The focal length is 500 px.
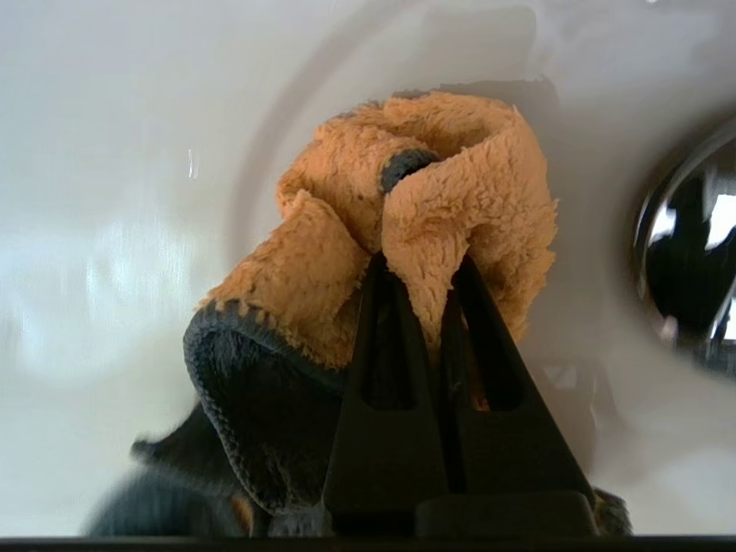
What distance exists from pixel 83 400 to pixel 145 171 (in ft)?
0.260

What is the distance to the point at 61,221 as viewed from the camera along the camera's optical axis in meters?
0.142

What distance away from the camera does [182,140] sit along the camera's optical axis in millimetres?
135

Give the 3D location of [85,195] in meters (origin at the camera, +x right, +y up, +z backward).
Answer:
(-0.079, 0.022, -0.140)

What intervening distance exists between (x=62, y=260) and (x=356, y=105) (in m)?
0.095

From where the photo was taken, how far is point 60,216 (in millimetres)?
142

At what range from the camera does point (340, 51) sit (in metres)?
0.123

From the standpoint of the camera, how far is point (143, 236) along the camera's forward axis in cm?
14.3

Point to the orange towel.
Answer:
[422,199]

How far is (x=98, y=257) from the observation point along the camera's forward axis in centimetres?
14.5

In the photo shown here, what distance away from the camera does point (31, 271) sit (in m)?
0.145

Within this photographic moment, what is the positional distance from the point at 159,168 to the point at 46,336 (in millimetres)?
64

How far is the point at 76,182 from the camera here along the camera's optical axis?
0.140 metres

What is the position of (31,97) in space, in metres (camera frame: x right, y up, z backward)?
(-0.091, 0.048, -0.136)

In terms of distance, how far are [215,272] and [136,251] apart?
0.075 feet
